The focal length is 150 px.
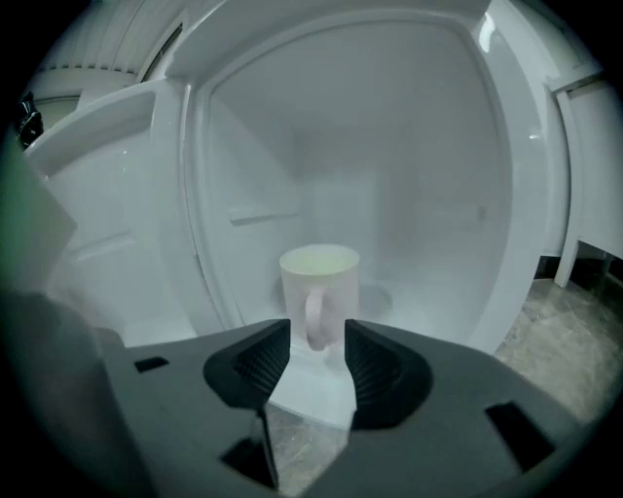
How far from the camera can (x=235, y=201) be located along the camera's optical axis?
0.15m

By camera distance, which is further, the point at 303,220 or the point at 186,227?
the point at 303,220

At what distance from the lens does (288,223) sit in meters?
0.23

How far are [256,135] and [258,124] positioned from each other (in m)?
0.02

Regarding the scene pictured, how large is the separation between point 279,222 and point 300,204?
0.190 feet

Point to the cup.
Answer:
(319, 291)

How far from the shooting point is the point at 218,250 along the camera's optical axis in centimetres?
14.0

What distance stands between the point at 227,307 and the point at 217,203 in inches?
4.70

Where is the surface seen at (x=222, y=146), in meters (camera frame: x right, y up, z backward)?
(-0.100, 0.111, -0.125)

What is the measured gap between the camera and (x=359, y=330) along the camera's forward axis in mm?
78

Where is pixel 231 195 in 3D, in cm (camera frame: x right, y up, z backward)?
(-9.3, 5.8, -14.7)

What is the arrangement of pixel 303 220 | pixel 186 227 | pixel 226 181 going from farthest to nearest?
pixel 303 220 > pixel 226 181 > pixel 186 227

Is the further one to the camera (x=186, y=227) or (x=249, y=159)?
(x=249, y=159)

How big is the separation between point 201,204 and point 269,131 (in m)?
0.15

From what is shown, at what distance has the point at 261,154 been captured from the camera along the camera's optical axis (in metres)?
0.17

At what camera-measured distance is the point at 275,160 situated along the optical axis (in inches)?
7.75

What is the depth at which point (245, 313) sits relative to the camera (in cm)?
16.9

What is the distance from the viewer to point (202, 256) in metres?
0.13
